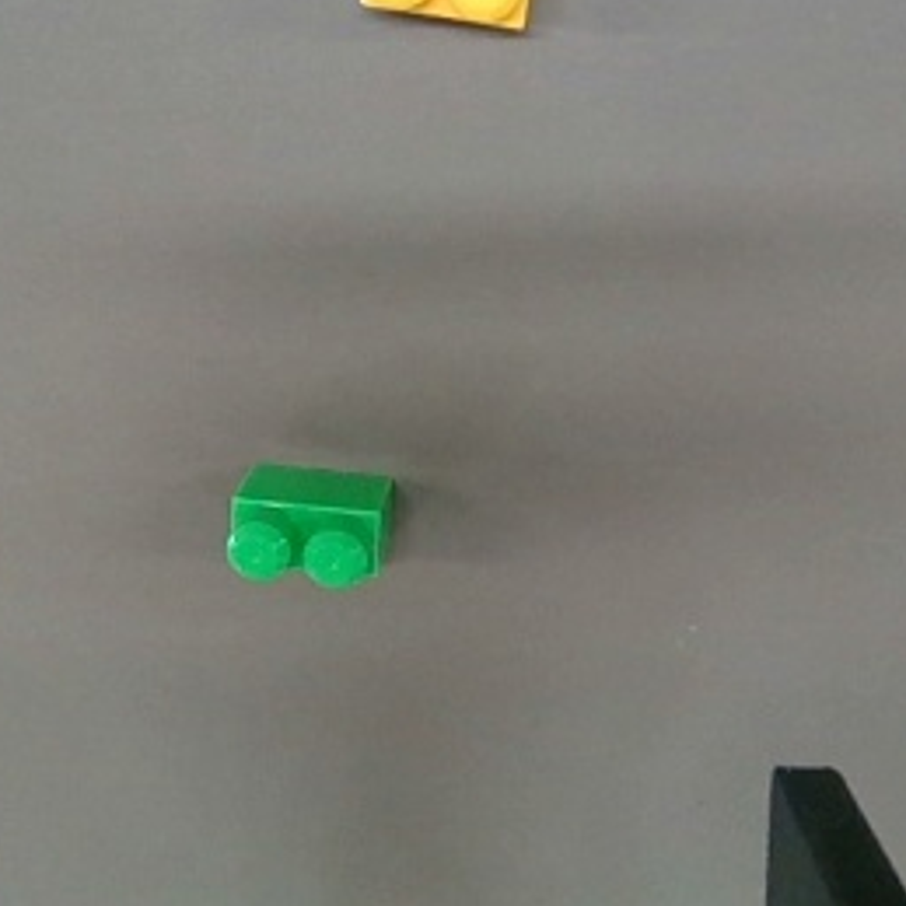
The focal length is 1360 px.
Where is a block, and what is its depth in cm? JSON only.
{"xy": [299, 515], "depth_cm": 56.2}
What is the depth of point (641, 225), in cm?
55.5
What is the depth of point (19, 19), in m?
0.552
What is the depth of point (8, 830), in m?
0.657
